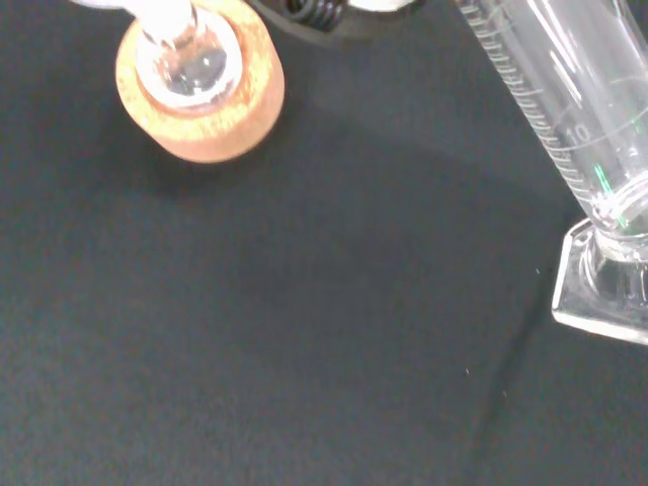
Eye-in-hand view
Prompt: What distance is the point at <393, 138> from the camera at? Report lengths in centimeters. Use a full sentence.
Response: The distance between the lens and the point at <393, 138> is 31.8 centimeters.

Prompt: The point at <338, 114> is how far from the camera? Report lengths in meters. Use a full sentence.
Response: From the lens, the point at <338, 114> is about 0.324 meters away.

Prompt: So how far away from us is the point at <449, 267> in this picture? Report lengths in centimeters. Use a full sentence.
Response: Relative to the camera, the point at <449, 267> sits at a depth of 30.1 centimeters.

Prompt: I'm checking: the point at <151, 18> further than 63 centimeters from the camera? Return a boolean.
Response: false

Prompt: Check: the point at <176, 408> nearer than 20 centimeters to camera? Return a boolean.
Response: false

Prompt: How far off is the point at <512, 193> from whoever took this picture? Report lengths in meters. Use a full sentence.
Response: The camera is separated from the point at <512, 193> by 0.304 meters.

